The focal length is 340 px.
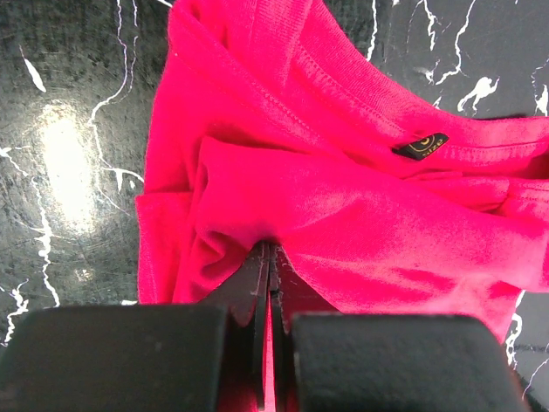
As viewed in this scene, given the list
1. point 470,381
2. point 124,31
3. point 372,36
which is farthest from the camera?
point 372,36

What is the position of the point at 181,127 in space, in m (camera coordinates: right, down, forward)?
(-0.034, -0.028, 0.123)

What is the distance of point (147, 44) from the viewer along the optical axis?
0.117 meters

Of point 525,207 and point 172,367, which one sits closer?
point 172,367

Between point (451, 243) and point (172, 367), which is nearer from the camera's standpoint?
point (172, 367)

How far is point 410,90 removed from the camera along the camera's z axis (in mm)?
151

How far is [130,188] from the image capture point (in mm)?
132

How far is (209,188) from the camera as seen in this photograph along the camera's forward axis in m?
0.118

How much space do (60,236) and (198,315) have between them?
0.123m

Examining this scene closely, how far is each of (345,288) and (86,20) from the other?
0.143 meters

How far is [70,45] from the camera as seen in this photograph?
0.365 feet

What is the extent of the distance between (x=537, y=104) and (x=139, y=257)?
0.684ft

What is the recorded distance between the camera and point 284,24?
0.393 feet

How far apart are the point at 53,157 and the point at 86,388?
11.6cm

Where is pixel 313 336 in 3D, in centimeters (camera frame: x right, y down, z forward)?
(0.4, 1.3, 3.3)

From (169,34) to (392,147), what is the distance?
102 millimetres

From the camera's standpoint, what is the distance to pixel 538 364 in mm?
265

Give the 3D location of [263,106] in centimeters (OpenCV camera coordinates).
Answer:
(-0.4, -3.6, 12.3)

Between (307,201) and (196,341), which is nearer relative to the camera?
(196,341)

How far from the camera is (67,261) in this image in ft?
0.443

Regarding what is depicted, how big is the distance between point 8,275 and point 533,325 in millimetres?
319

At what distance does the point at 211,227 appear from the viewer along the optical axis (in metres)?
0.120

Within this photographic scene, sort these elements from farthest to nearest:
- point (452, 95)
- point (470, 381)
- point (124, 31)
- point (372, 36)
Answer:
point (452, 95), point (372, 36), point (124, 31), point (470, 381)
